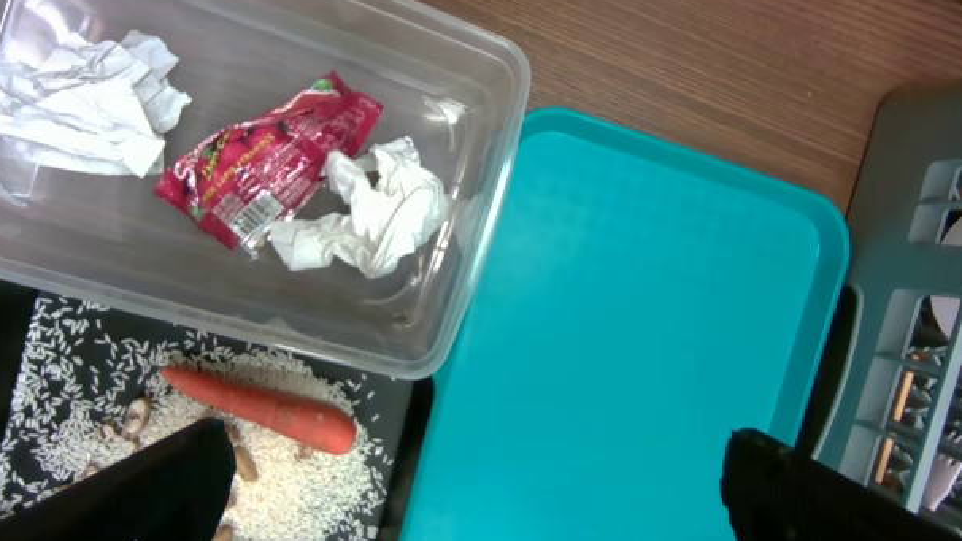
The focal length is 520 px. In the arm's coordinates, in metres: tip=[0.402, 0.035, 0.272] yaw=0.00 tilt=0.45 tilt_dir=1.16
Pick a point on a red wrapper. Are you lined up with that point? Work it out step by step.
Red wrapper: at (246, 178)
Going straight down, the gripper lands at: (403, 292)
Gap right in the picture ~ -0.098 m
Gap up in the picture ~ 0.074 m
Picture right, in the arm's axes = (cos(yaw), sin(yaw)) = (cos(0.00), sin(0.00)) = (1.000, 0.000)
Picture up, in the arm's axes = (-sin(yaw), cos(yaw)) = (0.000, 1.000)
Move = gap right * picture right + gap up * picture up = -0.098 * (1.000, 0.000) + 0.074 * (0.000, 1.000) = (-0.098, 0.074) m
Target = tip + move = (0.402, 0.035) + (-0.098, 0.074) = (0.304, 0.109) m
Length of the move = sqrt((-0.098)**2 + 0.074**2) = 0.123 m
Lined up (within 0.02 m)? 0.123 >= 0.02, so no
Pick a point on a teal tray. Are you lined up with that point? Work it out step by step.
Teal tray: at (642, 335)
Going straight down, the gripper lands at: (403, 292)
Gap right in the picture ~ 0.185 m
Gap up in the picture ~ -0.035 m
Picture right, in the arm's axes = (cos(yaw), sin(yaw)) = (cos(0.00), sin(0.00)) = (1.000, 0.000)
Picture up, in the arm's axes = (-sin(yaw), cos(yaw)) = (0.000, 1.000)
Move = gap right * picture right + gap up * picture up = 0.185 * (1.000, 0.000) + (-0.035) * (0.000, 1.000) = (0.185, -0.035) m
Target = tip + move = (0.402, 0.035) + (0.185, -0.035) = (0.587, 0.000) m
Length of the move = sqrt(0.185**2 + (-0.035)**2) = 0.188 m
Lined up (within 0.02 m)? 0.188 >= 0.02, so no
